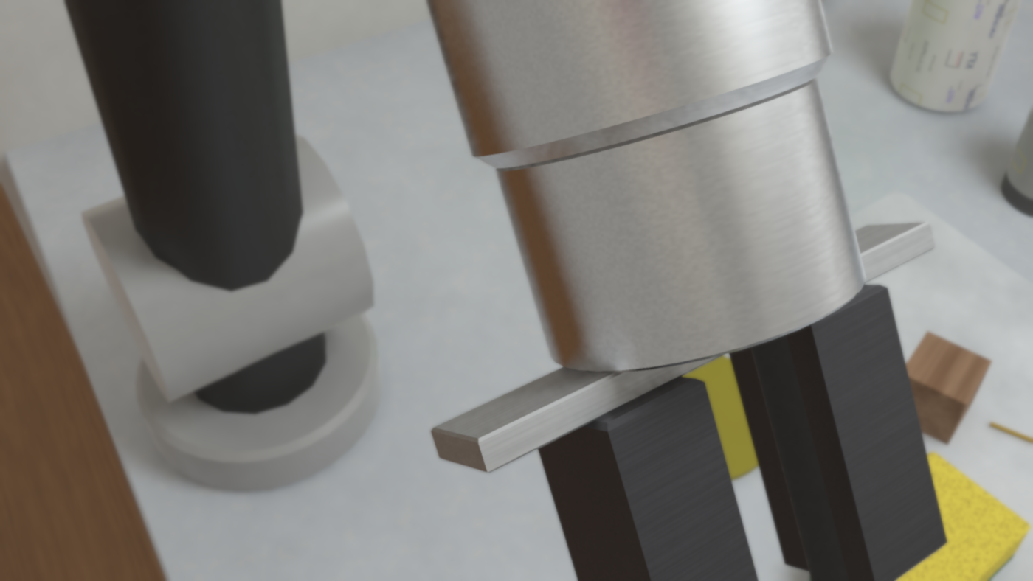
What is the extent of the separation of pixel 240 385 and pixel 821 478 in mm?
445

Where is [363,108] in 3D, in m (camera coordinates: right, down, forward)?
(-0.120, -0.143, 0.877)

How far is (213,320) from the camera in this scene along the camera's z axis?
1.802 ft

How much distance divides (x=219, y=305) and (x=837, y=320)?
1.296 feet

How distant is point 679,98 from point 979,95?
769 mm

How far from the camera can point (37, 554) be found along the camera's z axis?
156.9 cm

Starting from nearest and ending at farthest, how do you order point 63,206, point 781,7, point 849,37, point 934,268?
point 781,7 < point 934,268 < point 63,206 < point 849,37

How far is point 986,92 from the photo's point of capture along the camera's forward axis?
33.88 inches

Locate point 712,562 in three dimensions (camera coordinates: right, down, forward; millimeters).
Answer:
(34, 47, 194)

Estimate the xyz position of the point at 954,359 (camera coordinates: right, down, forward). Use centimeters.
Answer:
(25.1, 4.0, 64.4)

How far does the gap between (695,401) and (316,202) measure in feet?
1.322

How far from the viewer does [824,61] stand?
0.185 meters

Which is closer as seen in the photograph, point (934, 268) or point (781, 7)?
point (781, 7)

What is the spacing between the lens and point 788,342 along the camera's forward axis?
0.213 m

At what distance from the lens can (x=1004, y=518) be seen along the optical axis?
579 mm

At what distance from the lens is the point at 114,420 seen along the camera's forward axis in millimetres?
671

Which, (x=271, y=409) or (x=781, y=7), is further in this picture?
(x=271, y=409)

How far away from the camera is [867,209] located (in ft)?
2.587

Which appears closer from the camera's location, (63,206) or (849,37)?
(63,206)

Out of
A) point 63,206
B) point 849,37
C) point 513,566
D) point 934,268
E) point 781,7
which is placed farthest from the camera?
point 849,37

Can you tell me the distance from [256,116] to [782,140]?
1.074 feet

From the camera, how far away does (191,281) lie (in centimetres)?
54.1

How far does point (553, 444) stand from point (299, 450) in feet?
1.448
